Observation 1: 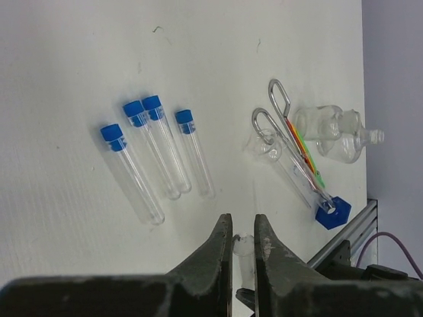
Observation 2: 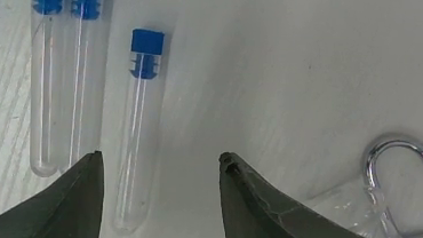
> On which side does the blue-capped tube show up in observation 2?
Left
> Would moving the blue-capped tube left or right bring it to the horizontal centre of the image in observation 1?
Right
